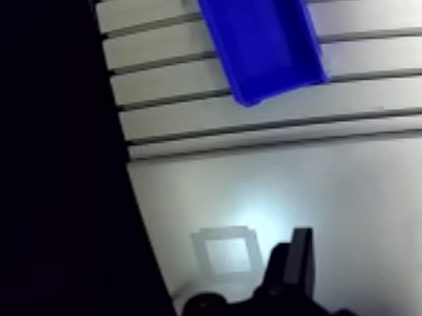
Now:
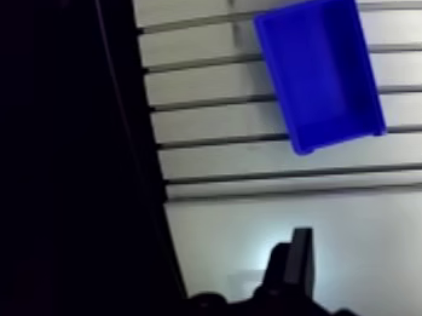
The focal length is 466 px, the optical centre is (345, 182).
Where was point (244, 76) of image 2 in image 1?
[193, 35]
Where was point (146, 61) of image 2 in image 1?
[104, 27]
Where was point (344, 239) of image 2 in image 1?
[300, 192]
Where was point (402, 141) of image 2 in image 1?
[351, 89]
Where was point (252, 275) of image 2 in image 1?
[214, 233]
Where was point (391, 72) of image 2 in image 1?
[334, 20]
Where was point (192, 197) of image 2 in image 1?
[153, 157]
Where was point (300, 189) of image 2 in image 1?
[254, 143]
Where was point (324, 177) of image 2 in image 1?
[277, 130]
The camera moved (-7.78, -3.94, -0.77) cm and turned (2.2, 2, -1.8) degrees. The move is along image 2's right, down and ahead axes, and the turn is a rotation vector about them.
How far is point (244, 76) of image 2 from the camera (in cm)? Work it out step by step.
Same point in image 1: (193, 35)
Lens distortion: too large to triangulate
Depth by eye ≈ 53.0 cm
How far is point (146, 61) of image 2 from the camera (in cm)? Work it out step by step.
Same point in image 1: (104, 27)
Lens distortion: too large to triangulate
Depth by eye ≈ 51.6 cm
